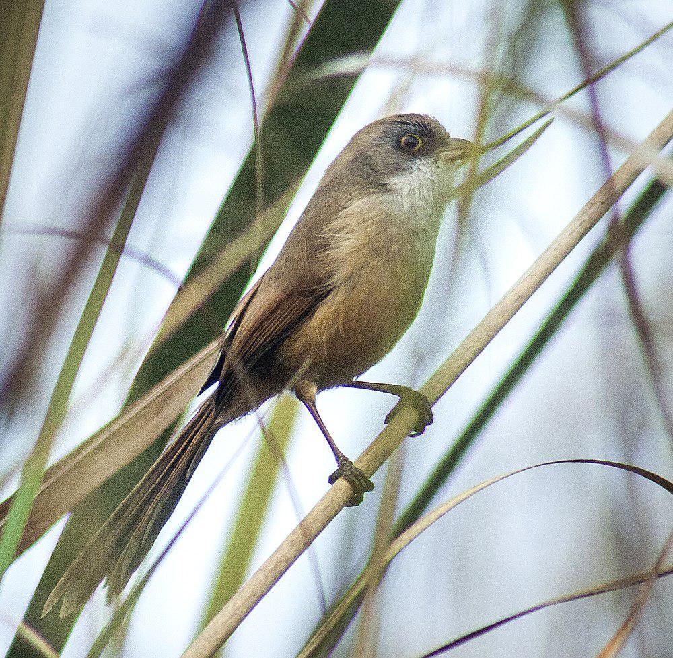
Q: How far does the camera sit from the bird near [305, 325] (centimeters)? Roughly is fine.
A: It's 28 cm away.
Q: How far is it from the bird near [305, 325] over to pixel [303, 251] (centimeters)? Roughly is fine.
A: About 2 cm.
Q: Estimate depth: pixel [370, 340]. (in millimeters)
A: 271 mm or so.
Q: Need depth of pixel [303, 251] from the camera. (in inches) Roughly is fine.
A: Pixel [303, 251] sits about 11 in away.
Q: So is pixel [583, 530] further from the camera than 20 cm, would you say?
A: Yes
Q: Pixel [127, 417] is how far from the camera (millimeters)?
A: 188 mm or so.
